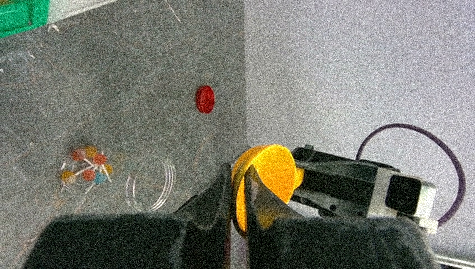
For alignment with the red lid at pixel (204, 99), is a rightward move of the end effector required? No.
